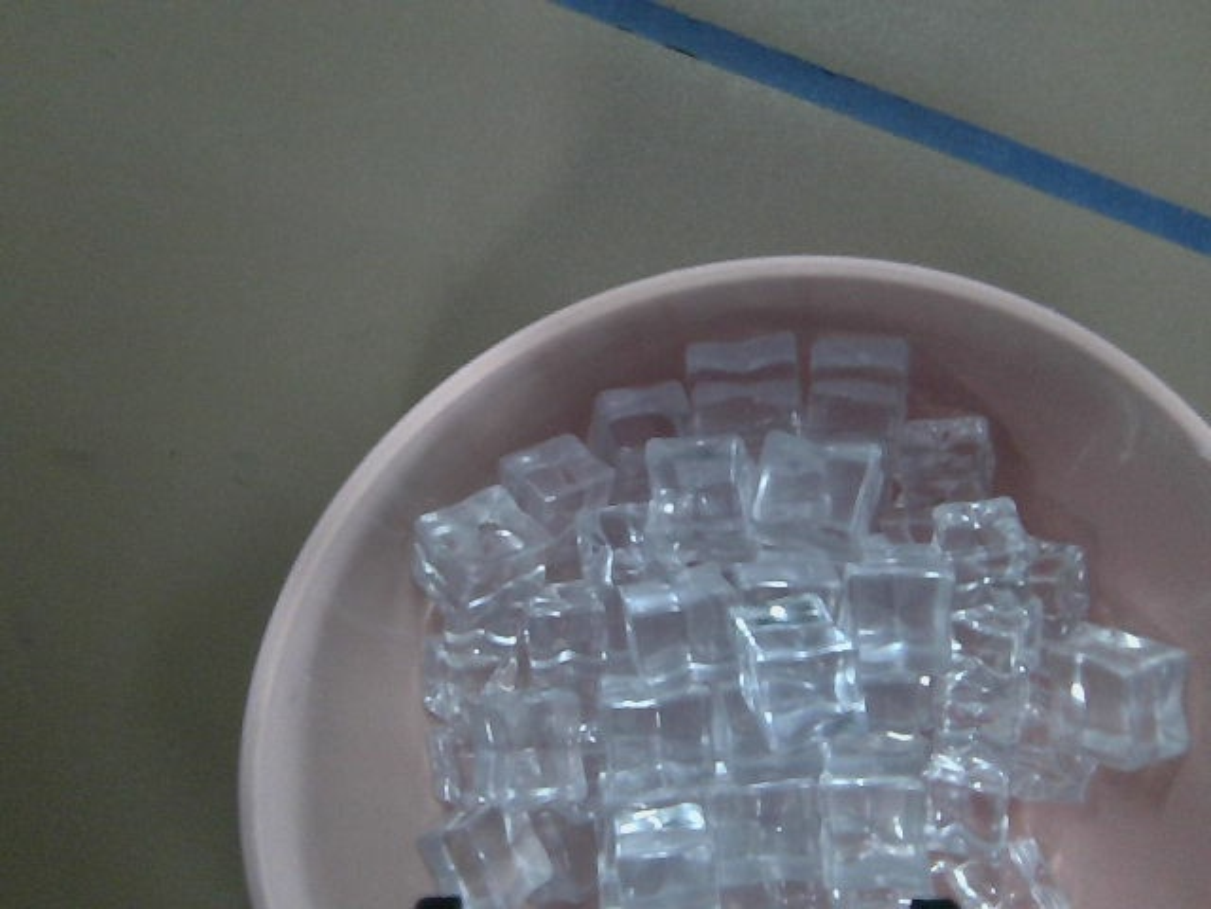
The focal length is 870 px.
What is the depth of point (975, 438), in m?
0.201
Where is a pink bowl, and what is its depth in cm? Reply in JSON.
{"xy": [1104, 453], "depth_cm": 17.6}
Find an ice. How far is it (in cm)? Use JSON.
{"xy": [1117, 680], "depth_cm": 19.6}
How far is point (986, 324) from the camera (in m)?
0.160
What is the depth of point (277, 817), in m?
0.164
